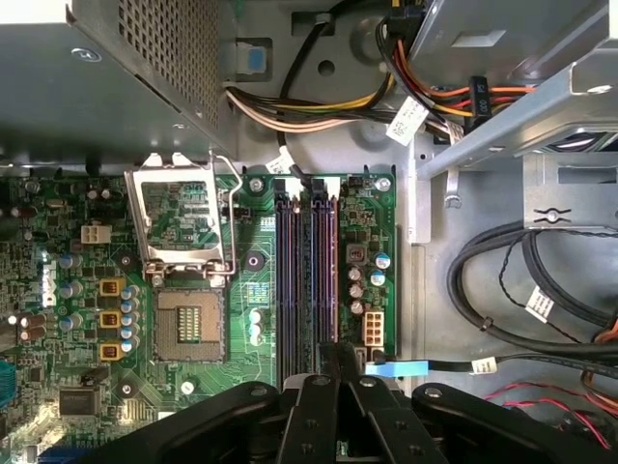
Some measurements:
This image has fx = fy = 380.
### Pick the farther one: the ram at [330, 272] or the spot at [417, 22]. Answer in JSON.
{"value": "ram at [330, 272]"}

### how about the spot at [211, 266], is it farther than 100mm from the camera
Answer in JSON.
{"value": true}

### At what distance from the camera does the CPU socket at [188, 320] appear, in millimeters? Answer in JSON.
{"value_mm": 220}

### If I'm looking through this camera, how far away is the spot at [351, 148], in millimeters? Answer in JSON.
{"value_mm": 228}

